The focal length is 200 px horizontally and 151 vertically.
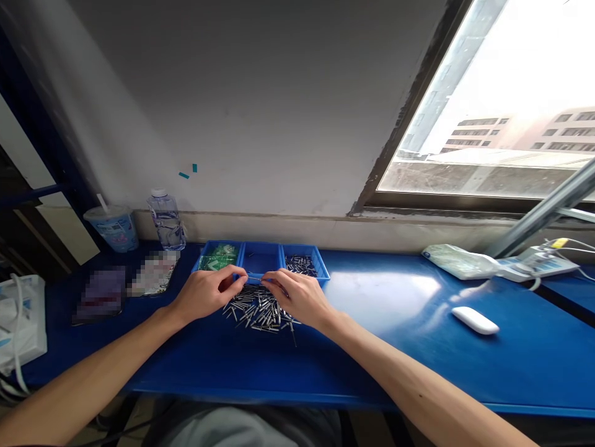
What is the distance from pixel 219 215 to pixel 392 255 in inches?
21.35

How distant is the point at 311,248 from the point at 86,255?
0.62 meters

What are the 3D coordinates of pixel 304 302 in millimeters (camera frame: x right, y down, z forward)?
(8, 160, 310)

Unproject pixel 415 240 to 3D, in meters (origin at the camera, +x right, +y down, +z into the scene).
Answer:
(0.350, 0.070, 0.690)

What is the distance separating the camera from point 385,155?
488 millimetres

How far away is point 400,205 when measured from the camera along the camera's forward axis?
0.65 meters

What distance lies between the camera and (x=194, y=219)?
1.638 ft

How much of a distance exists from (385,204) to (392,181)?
0.294 ft

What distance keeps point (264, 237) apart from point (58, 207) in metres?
0.57

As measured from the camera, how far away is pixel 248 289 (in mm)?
406

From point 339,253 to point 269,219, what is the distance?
259mm

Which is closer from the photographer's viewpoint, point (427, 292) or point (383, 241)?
point (427, 292)

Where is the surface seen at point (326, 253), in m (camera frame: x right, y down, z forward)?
(0.081, 0.118, 0.620)

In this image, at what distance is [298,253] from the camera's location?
53.7cm

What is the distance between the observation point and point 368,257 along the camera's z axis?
2.075ft

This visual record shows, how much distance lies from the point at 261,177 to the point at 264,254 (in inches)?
10.29

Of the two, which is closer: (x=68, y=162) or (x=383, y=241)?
(x=68, y=162)

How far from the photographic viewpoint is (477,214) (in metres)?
0.66

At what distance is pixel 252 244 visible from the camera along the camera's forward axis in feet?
1.67

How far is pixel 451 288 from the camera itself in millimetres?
547
